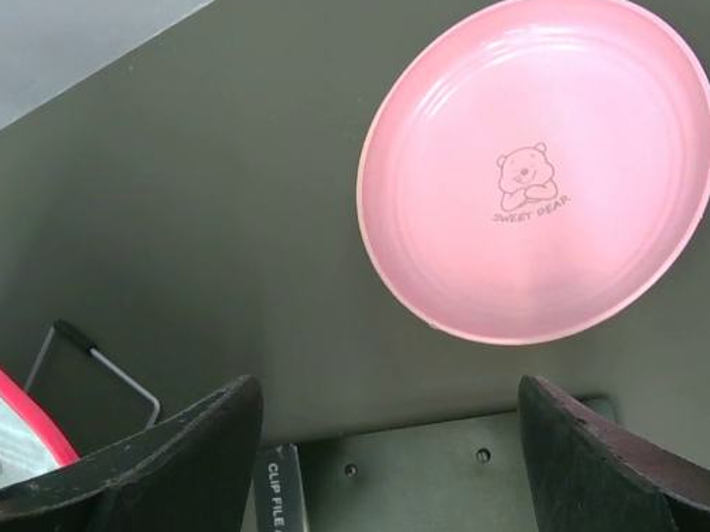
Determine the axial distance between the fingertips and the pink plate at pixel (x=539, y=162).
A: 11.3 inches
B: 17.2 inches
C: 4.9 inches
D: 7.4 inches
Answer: D
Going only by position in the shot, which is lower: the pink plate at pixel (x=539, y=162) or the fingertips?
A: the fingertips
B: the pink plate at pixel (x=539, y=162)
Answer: A
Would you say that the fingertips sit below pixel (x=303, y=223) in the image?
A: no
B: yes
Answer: B
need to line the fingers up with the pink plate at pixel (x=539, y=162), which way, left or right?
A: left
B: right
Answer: B
